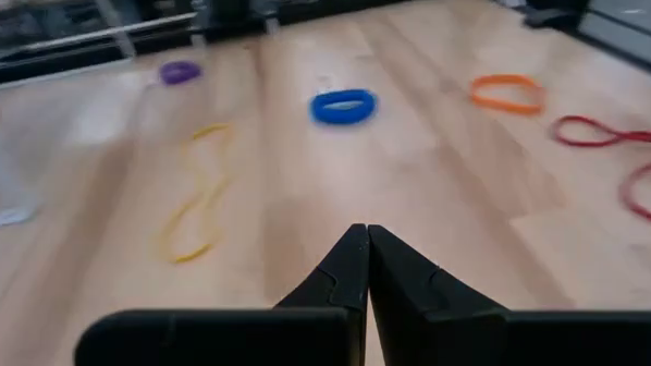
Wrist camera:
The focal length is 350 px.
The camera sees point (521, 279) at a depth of 0.173 m.
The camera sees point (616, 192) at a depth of 0.203 m.
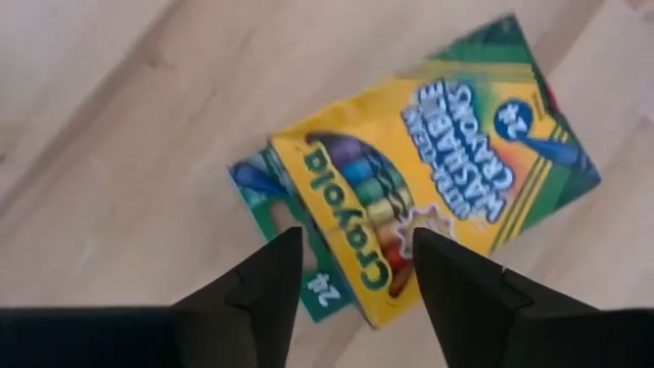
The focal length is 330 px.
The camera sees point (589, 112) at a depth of 0.147 m.
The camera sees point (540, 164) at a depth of 0.115 m.
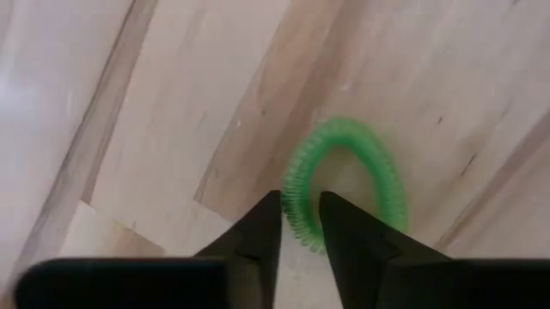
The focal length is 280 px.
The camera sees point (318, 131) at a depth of 0.099 m.
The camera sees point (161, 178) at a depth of 0.115 m.
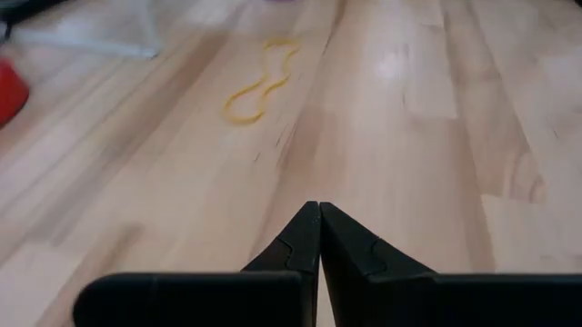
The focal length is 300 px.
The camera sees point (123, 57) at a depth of 0.317 m.
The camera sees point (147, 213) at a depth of 0.190 m.
